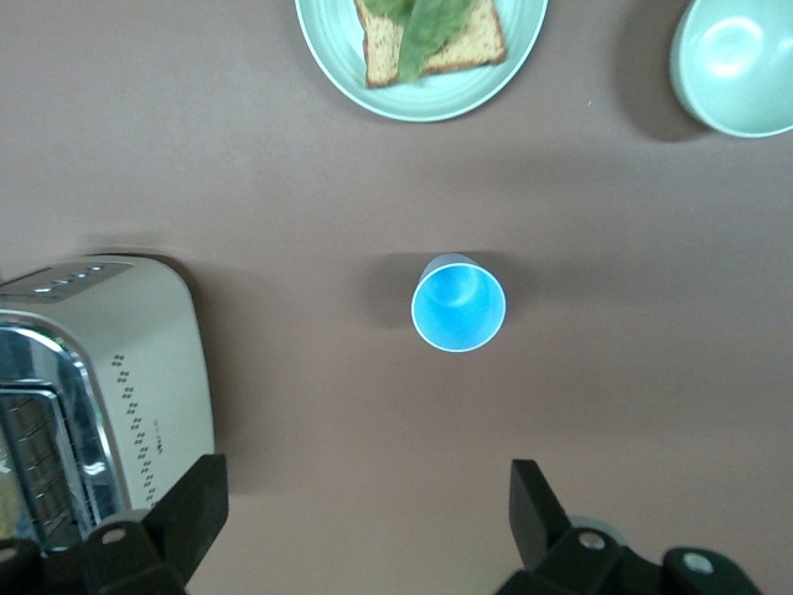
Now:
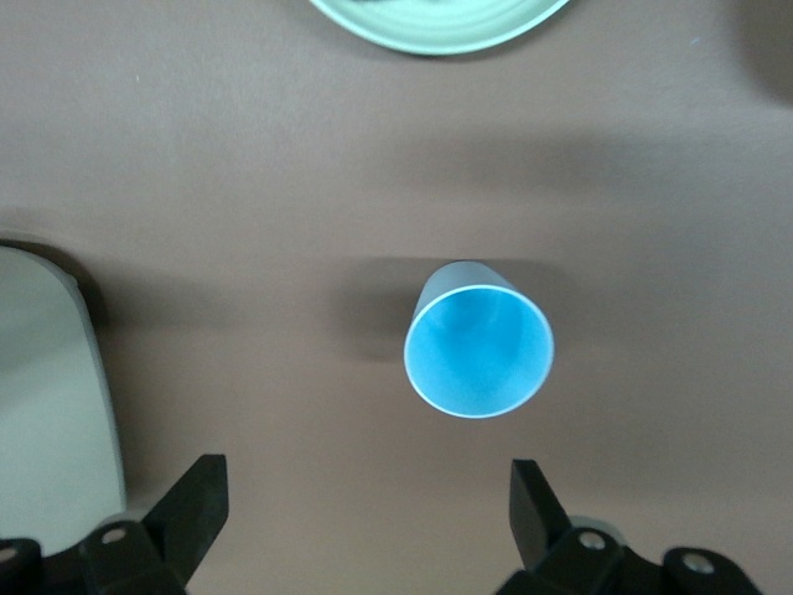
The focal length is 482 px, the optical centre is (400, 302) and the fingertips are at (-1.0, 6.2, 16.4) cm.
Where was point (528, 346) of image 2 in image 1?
[491, 304]
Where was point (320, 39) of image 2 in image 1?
[348, 113]
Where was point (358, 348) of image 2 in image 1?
[380, 318]
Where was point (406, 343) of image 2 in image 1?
[412, 308]
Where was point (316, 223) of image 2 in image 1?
[348, 232]
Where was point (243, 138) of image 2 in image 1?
[298, 177]
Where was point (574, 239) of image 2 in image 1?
[522, 234]
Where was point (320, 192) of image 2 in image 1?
[350, 211]
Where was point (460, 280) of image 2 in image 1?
[444, 262]
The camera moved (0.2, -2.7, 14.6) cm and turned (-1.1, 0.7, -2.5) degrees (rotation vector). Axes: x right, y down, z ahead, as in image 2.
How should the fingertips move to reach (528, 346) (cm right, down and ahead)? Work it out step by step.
In image 1: (491, 304)
Lens distortion: small
Corrected for the turn = (491, 304) rotated by (1.1, -0.7, 2.5) degrees = (485, 299)
Disparity in y = 299 − 346 = -47 px
Pixels from centre = 299 − 302 = -3 px
Depth = (focal length × move down − pixels from centre × move ahead) / disparity = (482 × (-2.7) − (-3) × 14.6) / (-47) = (-1301.4 − (-43.8)) / (-47) = -1257.6 / (-47) = 26.8 cm
Right of the camera = (x − centre x) × depth / focal length = (528 − 400) × 26.8 / 482 = 7.1 cm
Down from the camera = (y − centre y) × depth / focal length = (346 − 302) × 26.8 / 482 = 2.4 cm
From the fingertips = (right, down, depth) − fingertips = (7.1, 2.4, 26.8) − (-1.0, 6.2, 16.4) = (8.1, -3.8, 10.4) cm
Between the fingers? no
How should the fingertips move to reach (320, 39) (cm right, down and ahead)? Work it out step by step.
In image 1: (348, 113)
Lens distortion: small
Corrected for the turn = (348, 113) rotated by (1.1, -0.7, 2.5) degrees = (350, 100)
Disparity in y = 100 − 39 = 61 px
Pixels from centre = 100 − 302 = -202 px
Depth = (focal length × move down − pixels from centre × move ahead) / disparity = (482 × (-2.7) − (-202) × 14.6) / 61 = (-1301.4 − (-2949.2)) / 61 = 1647.8 / 61 = 27.0 cm
Right of the camera ≈ -4.5 cm
Down from the camera ≈ -14.9 cm
From the fingertips = (right, down, depth) − fingertips = (-4.5, -14.9, 27.0) − (-1.0, 6.2, 16.4) = (-3.5, -21.1, 10.6) cm
Between the fingers? no
